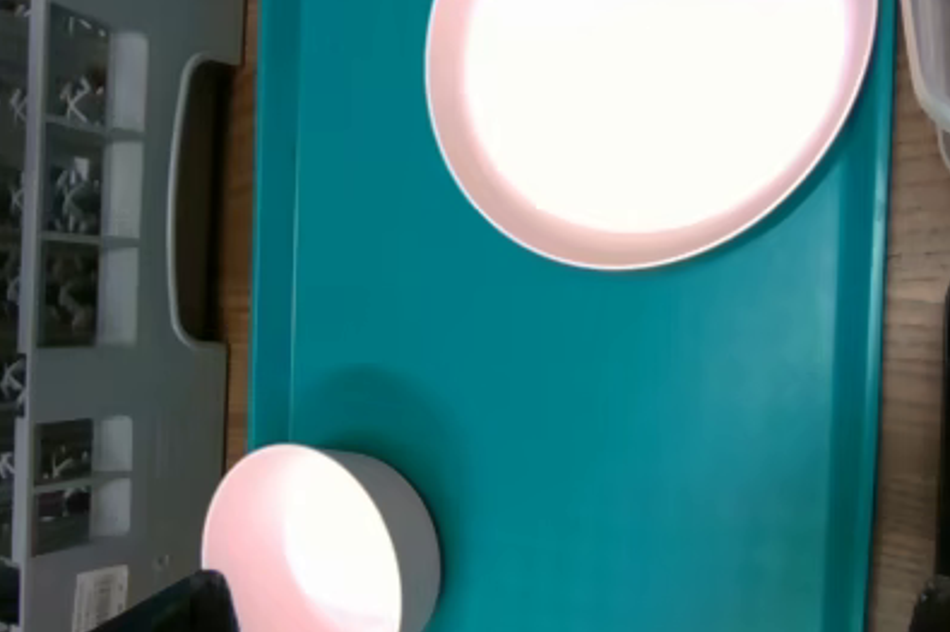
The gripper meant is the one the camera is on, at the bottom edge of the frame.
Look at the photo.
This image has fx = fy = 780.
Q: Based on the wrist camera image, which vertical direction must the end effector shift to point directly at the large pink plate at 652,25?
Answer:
Should be up.
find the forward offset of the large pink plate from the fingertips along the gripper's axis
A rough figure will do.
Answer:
That'd be 0.27 m.
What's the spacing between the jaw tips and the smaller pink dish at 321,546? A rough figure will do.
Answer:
I estimate 0.33 m.
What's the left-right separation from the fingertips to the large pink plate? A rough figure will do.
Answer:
It comes to 0.03 m to the right.
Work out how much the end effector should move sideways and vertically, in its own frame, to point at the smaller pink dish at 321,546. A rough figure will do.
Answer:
It's 0.12 m to the left and 0.19 m down.
